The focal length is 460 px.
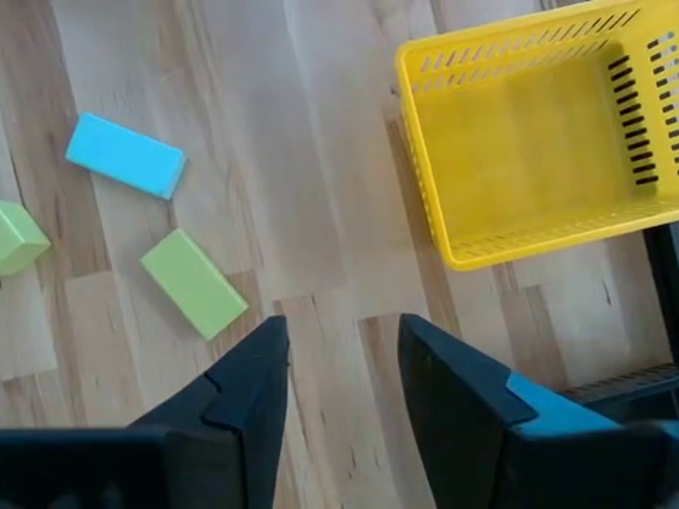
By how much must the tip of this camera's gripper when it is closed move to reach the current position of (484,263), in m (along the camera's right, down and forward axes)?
(0.068, -0.014, 0.121)

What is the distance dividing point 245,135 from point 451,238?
139mm

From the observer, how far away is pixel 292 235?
0.27 m

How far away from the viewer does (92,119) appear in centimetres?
24.9

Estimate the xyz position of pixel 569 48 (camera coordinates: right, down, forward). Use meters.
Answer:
(0.129, -0.116, 0.268)

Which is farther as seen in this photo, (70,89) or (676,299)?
(676,299)

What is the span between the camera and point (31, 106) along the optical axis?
10.20 inches

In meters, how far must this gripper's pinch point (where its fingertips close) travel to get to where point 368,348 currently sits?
0.17

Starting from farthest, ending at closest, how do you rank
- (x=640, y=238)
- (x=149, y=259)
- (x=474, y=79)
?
(x=640, y=238) → (x=474, y=79) → (x=149, y=259)

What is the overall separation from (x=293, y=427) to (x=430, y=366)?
0.21 metres

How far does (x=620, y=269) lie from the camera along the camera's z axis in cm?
29.5

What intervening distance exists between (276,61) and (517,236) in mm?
175

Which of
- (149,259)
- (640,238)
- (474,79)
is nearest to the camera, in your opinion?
(149,259)

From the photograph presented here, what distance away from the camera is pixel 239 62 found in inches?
10.76

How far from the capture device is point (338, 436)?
0.898 ft

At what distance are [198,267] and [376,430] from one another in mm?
143

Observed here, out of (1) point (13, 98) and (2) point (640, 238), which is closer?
(1) point (13, 98)

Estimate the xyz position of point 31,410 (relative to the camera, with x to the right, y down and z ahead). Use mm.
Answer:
(-181, 92, 254)

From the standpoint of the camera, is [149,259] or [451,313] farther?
[451,313]

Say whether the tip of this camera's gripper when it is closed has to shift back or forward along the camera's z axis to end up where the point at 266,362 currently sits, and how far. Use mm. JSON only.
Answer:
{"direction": "back", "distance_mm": 31}

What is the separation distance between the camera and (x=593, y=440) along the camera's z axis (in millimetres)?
45

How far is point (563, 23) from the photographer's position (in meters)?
0.24

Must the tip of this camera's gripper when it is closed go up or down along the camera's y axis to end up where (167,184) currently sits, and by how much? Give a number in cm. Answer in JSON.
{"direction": "up", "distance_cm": 5.9}

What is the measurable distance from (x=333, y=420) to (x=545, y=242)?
0.504 ft

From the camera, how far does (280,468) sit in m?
0.27

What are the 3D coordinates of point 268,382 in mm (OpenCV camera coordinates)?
(-12, 21, 76)

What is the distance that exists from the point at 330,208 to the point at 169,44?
139 mm
